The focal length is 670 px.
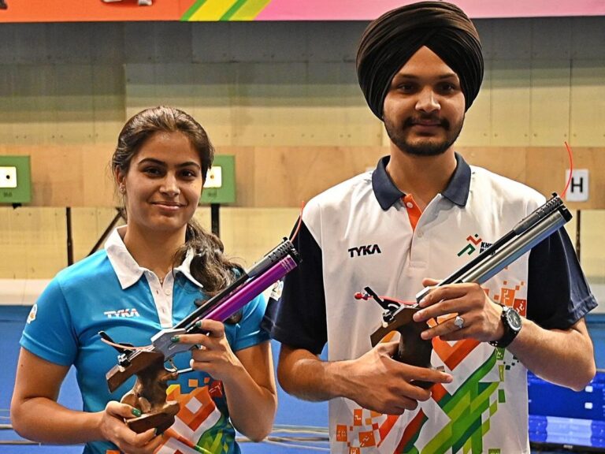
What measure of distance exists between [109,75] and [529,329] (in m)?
5.78

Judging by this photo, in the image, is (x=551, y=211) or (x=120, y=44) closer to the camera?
(x=551, y=211)

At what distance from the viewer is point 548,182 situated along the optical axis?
5320 mm

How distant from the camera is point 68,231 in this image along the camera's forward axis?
18.4 feet

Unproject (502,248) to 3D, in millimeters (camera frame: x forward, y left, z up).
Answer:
(1062, -318, -34)

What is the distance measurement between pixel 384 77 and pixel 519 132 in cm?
504

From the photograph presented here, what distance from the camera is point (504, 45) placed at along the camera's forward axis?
589cm

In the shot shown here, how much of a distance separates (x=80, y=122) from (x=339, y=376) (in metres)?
5.64

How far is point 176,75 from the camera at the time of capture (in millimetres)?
6188

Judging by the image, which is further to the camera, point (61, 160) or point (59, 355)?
point (61, 160)

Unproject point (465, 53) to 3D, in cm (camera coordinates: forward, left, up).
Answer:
(125, -31, 32)

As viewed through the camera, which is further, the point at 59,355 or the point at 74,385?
the point at 74,385

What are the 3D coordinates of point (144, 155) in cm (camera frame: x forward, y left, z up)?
(141, 33, 15)

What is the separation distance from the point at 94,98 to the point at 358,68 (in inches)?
214

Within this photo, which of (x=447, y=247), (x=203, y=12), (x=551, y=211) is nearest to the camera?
(x=551, y=211)

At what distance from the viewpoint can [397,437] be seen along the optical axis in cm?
133

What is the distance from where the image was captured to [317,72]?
20.0 feet

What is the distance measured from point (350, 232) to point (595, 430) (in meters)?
2.38

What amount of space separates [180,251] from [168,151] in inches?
9.0

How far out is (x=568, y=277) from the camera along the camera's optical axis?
129 centimetres

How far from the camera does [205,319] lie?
1158mm

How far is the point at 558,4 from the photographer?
207 inches

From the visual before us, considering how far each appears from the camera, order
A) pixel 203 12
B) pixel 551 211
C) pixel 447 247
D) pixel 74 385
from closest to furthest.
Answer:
pixel 551 211 < pixel 447 247 < pixel 74 385 < pixel 203 12
